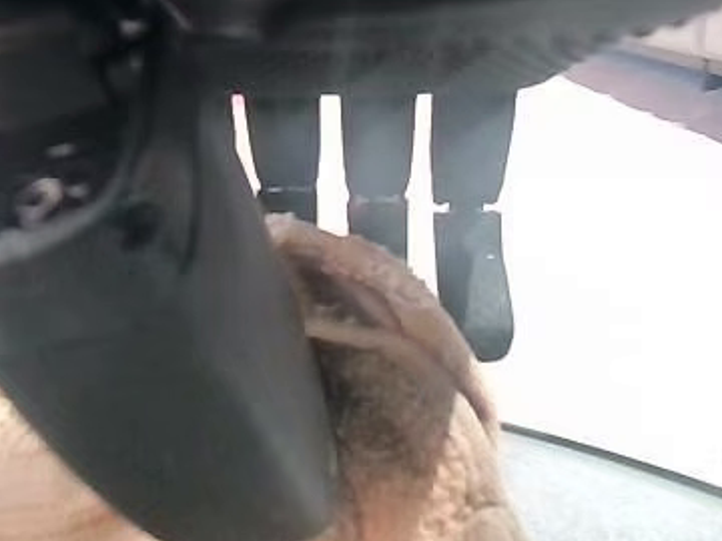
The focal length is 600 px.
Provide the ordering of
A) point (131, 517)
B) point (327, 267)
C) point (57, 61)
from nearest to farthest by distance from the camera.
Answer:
point (57, 61)
point (131, 517)
point (327, 267)

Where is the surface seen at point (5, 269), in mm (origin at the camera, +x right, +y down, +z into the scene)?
(-31, 0, 50)

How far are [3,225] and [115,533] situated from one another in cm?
7.7

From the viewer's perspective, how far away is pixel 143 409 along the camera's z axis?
6.5cm

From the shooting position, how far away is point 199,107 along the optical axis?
0.196ft

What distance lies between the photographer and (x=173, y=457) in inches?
2.80

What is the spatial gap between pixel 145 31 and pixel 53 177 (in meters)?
0.016

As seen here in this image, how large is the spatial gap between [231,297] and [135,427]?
1.9 cm

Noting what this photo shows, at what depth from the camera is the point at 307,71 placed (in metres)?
0.069

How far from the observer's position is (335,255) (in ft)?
0.327

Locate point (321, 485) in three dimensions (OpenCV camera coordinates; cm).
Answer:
(-0.6, 3.1, 8.6)

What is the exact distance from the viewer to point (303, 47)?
0.201ft

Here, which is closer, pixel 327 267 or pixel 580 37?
pixel 580 37

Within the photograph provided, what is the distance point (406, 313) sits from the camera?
3.81 inches

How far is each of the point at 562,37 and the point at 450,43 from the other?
1.1 cm

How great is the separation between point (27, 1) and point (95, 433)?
0.147 feet

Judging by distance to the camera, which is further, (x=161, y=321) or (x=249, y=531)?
(x=249, y=531)

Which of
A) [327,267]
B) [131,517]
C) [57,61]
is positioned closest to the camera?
[57,61]

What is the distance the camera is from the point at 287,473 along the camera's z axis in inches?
3.14

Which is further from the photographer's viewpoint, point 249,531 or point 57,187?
point 249,531

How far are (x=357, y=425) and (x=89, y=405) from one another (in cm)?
4.4

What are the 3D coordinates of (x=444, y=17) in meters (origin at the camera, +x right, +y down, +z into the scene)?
(0.008, -0.024, 0.057)

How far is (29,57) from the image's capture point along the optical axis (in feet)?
0.162
